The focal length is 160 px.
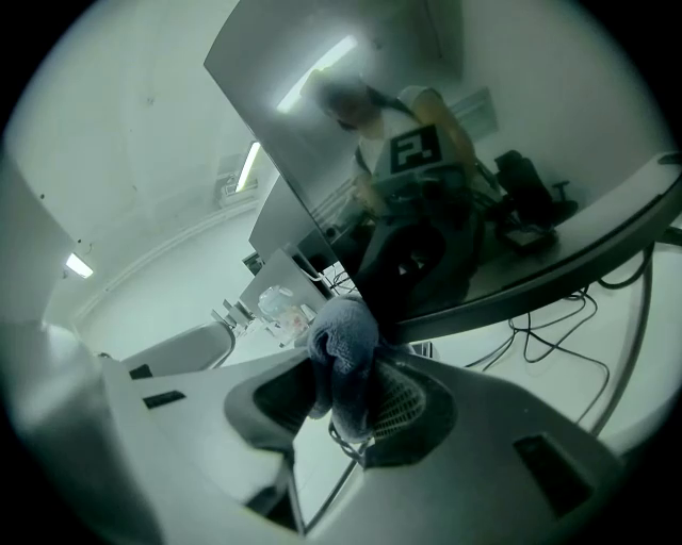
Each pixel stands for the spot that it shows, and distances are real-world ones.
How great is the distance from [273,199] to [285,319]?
0.441 m

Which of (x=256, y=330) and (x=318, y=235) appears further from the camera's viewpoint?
(x=256, y=330)

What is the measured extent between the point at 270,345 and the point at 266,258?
1.472 feet

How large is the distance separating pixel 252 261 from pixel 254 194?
5.647ft

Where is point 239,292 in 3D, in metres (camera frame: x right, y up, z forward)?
(-2.194, -0.503, 3.165)

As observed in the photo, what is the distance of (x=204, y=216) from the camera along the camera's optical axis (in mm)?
2902

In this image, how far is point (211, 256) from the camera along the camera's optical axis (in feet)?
9.615

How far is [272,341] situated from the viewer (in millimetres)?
628

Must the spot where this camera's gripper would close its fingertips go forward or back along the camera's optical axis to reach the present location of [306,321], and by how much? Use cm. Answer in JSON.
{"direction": "forward", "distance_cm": 34.0}

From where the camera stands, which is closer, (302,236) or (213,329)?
(213,329)

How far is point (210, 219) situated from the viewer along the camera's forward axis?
2778mm

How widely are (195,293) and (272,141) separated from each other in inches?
148.87

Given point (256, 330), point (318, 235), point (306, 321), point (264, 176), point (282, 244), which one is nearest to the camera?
point (306, 321)

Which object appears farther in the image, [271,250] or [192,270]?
[192,270]

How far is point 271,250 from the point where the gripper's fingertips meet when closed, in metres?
0.746

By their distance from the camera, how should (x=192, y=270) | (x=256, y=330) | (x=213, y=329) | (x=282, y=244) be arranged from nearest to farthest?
(x=213, y=329), (x=282, y=244), (x=256, y=330), (x=192, y=270)

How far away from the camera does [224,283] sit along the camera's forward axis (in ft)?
9.826

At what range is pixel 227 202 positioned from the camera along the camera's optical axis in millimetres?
3080

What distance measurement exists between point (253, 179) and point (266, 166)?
553 millimetres

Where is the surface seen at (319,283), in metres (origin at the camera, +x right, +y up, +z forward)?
(-0.064, -0.045, 0.495)

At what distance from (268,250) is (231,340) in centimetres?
75.6

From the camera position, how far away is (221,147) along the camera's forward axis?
6.872ft

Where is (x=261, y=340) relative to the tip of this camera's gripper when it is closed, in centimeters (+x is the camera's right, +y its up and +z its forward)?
(-39.6, -31.4, 63.8)

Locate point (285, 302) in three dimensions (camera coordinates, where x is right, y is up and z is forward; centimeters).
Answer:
(-15.2, -9.4, 42.9)

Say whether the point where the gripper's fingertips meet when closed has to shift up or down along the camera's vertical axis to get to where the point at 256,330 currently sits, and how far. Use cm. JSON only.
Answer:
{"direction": "down", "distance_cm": 37.5}

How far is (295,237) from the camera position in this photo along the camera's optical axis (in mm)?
608

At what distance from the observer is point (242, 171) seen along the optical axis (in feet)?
7.507
